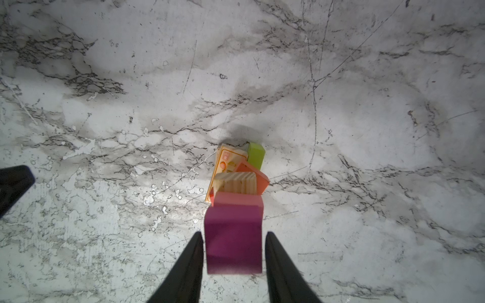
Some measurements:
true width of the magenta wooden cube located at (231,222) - 2.8 cm
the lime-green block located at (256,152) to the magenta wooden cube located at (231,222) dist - 9.2 cm
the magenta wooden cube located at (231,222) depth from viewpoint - 8.5 cm
